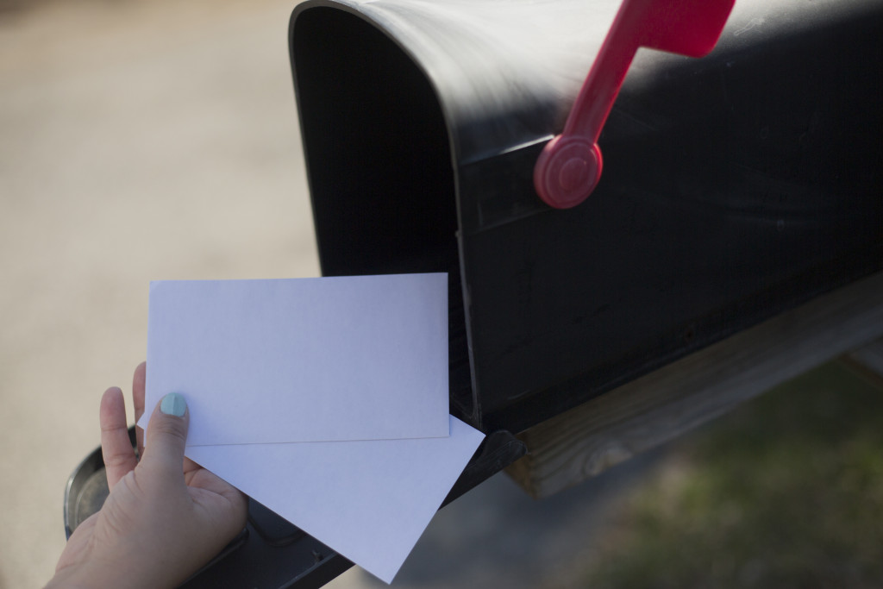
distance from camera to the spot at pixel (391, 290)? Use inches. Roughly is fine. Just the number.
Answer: 25
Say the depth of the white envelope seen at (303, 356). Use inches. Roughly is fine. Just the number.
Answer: 24
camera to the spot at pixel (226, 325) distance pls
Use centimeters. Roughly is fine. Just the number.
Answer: 61
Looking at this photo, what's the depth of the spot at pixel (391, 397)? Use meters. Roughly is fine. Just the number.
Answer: 0.61
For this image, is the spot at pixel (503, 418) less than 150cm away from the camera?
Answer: yes
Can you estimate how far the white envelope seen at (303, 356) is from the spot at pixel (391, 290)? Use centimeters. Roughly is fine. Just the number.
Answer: 6
